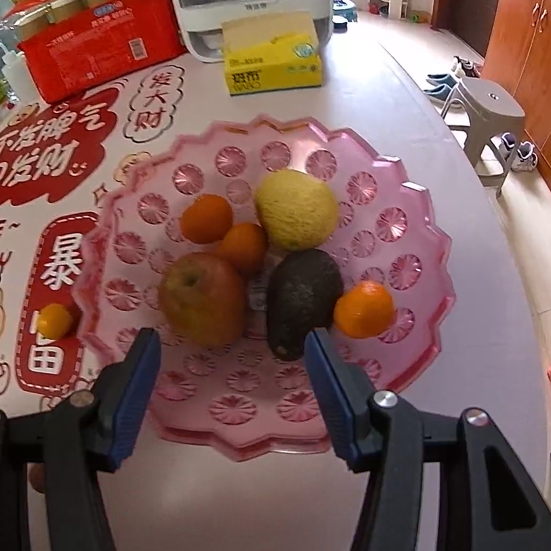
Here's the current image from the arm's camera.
1. Held up as a printed transparency and seen from its printed side, which side of the apple would the dark avocado be on, right or left?
right
2. After rotating the picture half a turn, is the dark avocado on the left or right of the apple?
left
3. To put the pink plastic fruit plate at column 414, row 223 dead centre, is aiming the camera a bit more to the right the correct fix?
yes
